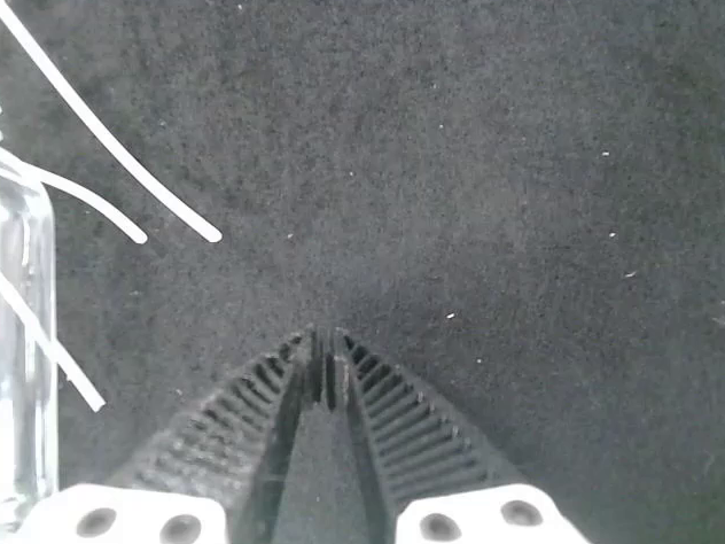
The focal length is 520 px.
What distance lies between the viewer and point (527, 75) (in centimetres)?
13.8

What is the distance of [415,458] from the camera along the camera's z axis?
0.294 ft

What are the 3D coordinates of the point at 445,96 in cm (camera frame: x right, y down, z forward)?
(2.2, -4.7, 13.8)

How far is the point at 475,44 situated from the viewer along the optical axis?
0.138m

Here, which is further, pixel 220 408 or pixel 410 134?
pixel 410 134

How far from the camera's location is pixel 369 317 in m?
0.136

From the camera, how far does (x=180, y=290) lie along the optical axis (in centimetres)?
13.8

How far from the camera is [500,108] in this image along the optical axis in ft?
0.453

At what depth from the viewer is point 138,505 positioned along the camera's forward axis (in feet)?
0.247

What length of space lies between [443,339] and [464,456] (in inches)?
1.76

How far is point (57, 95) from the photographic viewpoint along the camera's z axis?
139 mm

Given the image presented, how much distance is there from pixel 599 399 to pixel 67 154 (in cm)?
15.2

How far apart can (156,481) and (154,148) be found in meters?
0.090

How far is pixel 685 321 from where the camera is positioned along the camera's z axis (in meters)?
0.131

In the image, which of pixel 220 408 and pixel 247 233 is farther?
pixel 247 233

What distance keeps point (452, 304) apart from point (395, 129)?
49 mm

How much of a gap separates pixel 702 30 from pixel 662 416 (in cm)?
10.1

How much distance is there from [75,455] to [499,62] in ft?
0.504

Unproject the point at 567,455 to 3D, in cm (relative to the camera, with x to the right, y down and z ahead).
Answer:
(5.1, 4.5, 13.1)

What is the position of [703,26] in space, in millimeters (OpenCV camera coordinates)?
(90, -65, 137)

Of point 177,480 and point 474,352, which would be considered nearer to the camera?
point 177,480
